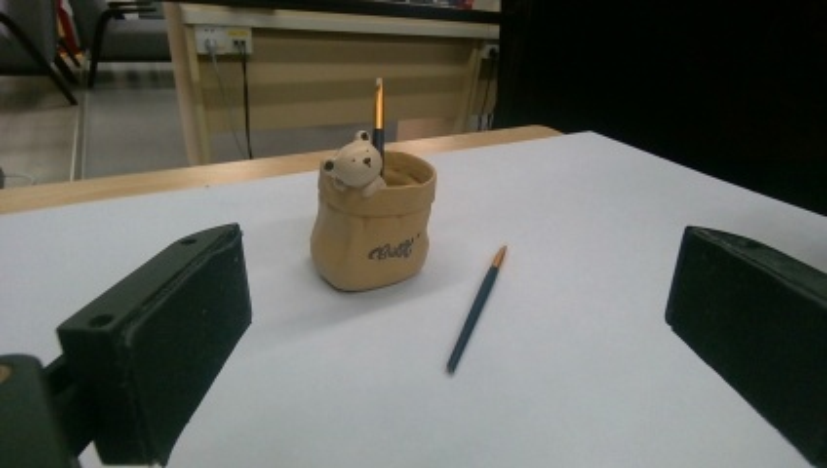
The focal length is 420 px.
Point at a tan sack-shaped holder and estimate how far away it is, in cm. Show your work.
Location: (369, 238)
Edges: (319, 215), (426, 227)
Size in pixels = sqrt((426 - 319)**2 + (227 - 215)**2) = 108 px
True size ~ 7.1 cm
Depth = focal length * true size / size in pixels = 420 * 7.1 / 108 = 27.6 cm
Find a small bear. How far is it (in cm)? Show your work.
Location: (354, 166)
Edges: (343, 148), (373, 193)
Size in pixels = sqrt((373 - 343)**2 + (193 - 148)**2) = 54 px
True size ~ 3.1 cm
Depth = focal length * true size / size in pixels = 420 * 3.1 / 54 = 24.1 cm
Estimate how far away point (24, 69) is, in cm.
246.5
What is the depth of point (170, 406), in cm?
6.4
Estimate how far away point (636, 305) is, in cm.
31.0
